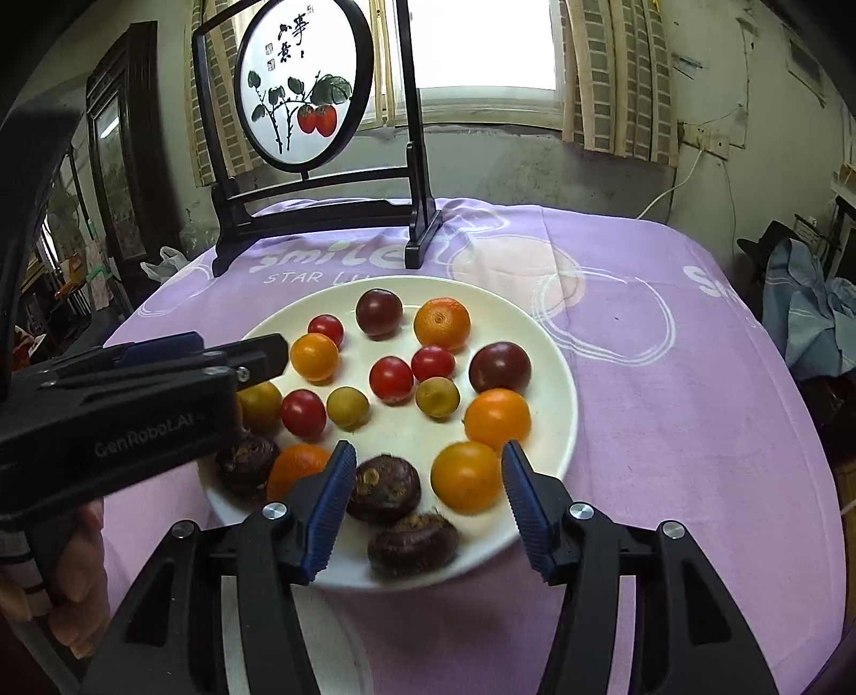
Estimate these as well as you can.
Q1. Were the two exactly the same model, which would appear tinier in this gripper's view, the fruit at pixel (465,471) or the large orange mandarin at pixel (441,322)?
A1. the large orange mandarin

Q2. Suppose the image is rotated 180 degrees. Which of the fruit at pixel (465,471) or the large orange mandarin at pixel (441,322) would end up nearer the bottom edge?
A2. the large orange mandarin

Q3. If depth keying removed only the more distant of the large orange mandarin at pixel (441,322) and the fruit at pixel (465,471), would the fruit at pixel (465,471) disappear from the picture?
A3. no

Q4. If the image is revealed gradually from the bottom up, which of the large orange mandarin at pixel (441,322) or the fruit at pixel (465,471) appears last?
A4. the large orange mandarin

